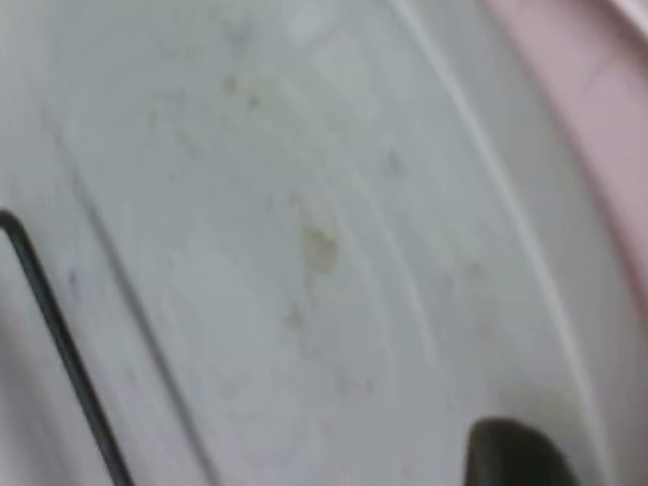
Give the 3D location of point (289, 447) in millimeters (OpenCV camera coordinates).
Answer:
(-6, 33, 196)

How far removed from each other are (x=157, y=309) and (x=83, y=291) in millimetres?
23

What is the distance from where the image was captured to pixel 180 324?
21.1cm

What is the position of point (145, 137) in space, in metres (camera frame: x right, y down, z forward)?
(-0.031, -0.018, 0.204)

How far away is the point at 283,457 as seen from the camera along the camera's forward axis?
198 millimetres

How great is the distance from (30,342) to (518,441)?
16.5cm

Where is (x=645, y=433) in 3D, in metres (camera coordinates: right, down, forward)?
(0.033, 0.020, 0.131)

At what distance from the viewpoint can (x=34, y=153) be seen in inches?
9.12

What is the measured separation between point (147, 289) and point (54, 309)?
28 mm

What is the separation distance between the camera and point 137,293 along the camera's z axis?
0.218 metres

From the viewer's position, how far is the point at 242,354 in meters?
0.200

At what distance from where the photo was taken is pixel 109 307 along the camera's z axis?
0.226 meters

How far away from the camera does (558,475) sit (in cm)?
10.2

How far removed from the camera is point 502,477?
0.101 meters

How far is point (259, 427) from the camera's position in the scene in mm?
201
